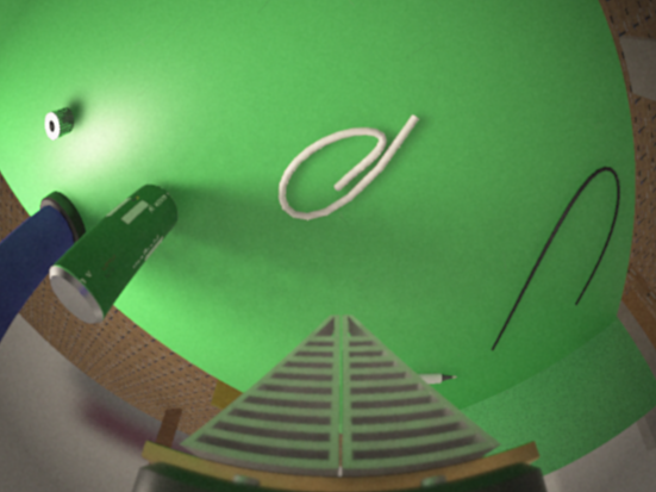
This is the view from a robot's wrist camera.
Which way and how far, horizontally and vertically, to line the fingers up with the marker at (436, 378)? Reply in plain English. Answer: The in-plane displacement between the gripper axis and the marker at (436, 378) amounts to 16.2 cm right and 31.9 cm down.
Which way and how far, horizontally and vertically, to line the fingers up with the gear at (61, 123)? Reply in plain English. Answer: The in-plane displacement between the gripper axis and the gear at (61, 123) amounts to 27.7 cm left and 8.5 cm up.
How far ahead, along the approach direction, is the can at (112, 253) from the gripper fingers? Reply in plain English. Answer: Along the tool axis, the can at (112, 253) sits beyond the tool tip by 5.2 cm.
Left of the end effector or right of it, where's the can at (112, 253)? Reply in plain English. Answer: For alignment with the can at (112, 253), the direction of travel is left.
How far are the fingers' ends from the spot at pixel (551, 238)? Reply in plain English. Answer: From the end effector fingertips to the spot at pixel (551, 238) it is 28.5 cm.
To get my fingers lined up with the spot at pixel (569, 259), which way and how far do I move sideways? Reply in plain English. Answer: Measured left/right from the fingertips, the spot at pixel (569, 259) sits 30.3 cm right.
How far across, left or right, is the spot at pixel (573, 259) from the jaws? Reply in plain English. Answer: With respect to the gripper tips, the lateral displacement of the spot at pixel (573, 259) is 31.1 cm right.
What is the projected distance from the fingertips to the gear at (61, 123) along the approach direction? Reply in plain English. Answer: Counting only the direction the gripper points, the gear at (61, 123) is ahead of the jaw tips by 12.3 cm.
